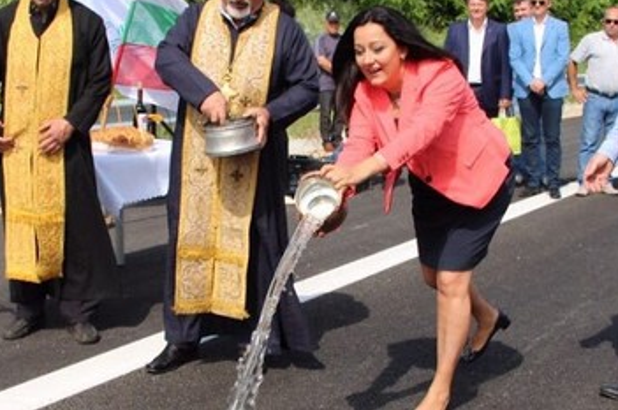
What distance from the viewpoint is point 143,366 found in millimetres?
5450

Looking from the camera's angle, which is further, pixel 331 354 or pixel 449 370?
pixel 331 354

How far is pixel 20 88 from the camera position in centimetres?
584

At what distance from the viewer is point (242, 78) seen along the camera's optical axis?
17.6ft

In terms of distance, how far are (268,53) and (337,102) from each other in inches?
32.8

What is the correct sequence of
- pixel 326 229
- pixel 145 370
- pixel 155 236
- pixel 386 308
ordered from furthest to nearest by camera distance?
pixel 155 236 > pixel 386 308 > pixel 145 370 > pixel 326 229

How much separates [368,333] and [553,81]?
635 centimetres

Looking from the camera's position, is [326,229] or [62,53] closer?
[326,229]

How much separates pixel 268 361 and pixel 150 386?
69 cm

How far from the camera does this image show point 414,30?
4.45 meters

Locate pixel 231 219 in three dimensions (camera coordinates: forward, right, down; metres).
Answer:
(5.43, -0.39, 0.07)

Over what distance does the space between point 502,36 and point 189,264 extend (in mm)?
6100

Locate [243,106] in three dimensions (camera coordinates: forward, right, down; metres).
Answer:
(5.38, -0.32, -0.49)

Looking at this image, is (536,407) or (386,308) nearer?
(536,407)

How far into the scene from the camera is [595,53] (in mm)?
11510

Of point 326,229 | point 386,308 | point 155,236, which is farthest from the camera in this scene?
point 155,236

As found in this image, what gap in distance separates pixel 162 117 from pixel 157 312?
10.5 feet

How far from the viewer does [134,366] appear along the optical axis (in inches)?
215

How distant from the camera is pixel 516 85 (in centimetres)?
1185

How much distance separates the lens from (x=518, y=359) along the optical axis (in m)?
5.71

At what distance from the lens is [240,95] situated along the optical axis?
17.6 ft

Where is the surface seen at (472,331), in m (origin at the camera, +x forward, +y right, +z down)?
(5.86, 0.89, 0.69)

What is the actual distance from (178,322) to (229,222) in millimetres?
568
